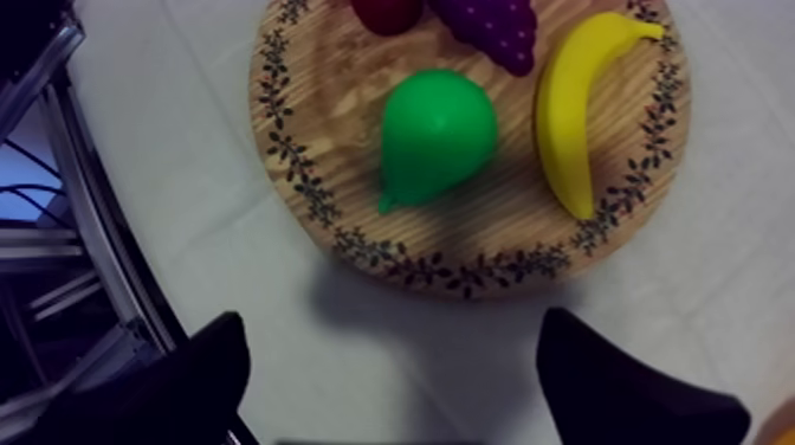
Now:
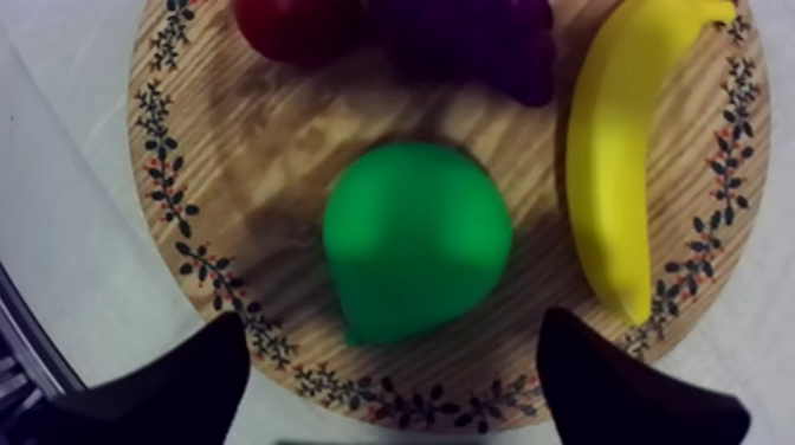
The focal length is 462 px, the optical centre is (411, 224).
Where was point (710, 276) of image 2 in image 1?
[642, 201]
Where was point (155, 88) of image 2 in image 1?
[279, 33]
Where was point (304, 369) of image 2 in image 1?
[342, 230]
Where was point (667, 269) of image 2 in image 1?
[609, 191]
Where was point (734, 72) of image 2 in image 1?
[662, 71]
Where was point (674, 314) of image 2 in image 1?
[615, 224]
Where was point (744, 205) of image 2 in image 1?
[668, 156]
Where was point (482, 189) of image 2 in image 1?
[482, 95]
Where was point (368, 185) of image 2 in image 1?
[419, 81]
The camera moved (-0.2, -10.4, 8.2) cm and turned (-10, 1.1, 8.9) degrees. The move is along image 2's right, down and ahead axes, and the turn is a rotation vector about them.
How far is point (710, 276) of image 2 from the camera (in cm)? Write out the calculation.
Match in image 1: (642, 201)
Lens distortion: too large to triangulate
Depth ≈ 17.3 cm
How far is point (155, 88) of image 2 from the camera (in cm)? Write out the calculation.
Match in image 1: (279, 33)
Lens distortion: too large to triangulate
Depth ≈ 18.6 cm
